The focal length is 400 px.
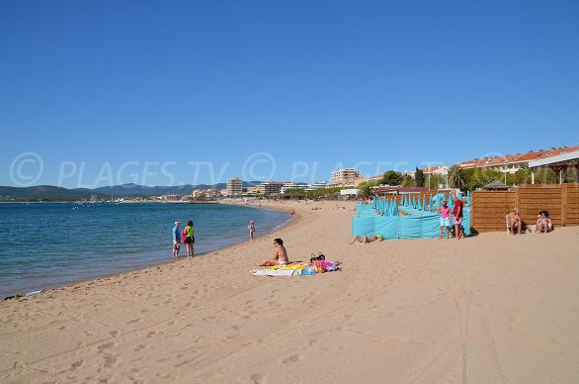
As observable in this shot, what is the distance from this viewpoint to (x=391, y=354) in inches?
158

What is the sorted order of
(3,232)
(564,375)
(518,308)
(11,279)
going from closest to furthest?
(564,375)
(518,308)
(11,279)
(3,232)

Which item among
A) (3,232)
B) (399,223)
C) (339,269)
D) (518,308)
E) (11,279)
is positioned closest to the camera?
(518,308)

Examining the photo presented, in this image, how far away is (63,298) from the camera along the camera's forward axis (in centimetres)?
773

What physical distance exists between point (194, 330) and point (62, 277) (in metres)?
8.36

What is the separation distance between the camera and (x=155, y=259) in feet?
48.4

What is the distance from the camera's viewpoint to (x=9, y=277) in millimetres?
11845

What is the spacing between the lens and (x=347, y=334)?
4.69 m

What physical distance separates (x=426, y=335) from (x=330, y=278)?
11.8 feet

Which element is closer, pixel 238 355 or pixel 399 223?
pixel 238 355

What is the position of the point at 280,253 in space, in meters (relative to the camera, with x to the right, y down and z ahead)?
(-0.22, 1.48, 9.62)

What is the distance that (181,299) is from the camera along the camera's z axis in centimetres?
695

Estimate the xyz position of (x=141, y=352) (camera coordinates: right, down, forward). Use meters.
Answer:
(-1.63, 1.78, 4.42)

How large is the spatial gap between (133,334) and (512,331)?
453 cm

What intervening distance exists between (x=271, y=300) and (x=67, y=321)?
3.04m

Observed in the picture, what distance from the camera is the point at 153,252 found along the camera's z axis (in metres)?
16.9

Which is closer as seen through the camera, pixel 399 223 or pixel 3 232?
pixel 399 223

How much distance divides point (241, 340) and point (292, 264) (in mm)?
4687

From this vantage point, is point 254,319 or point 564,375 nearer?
point 564,375

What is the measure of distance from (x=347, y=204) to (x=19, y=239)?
56.6 m

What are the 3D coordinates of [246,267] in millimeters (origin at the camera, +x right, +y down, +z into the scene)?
(-1100, 1939, 10262)

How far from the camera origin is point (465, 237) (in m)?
13.5

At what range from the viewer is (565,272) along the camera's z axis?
288 inches
